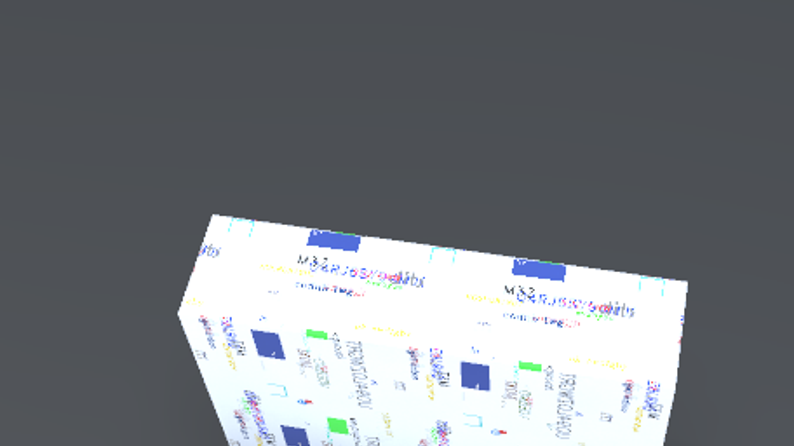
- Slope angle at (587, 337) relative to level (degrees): 0
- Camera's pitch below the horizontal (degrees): 55
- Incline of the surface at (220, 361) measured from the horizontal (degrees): 90
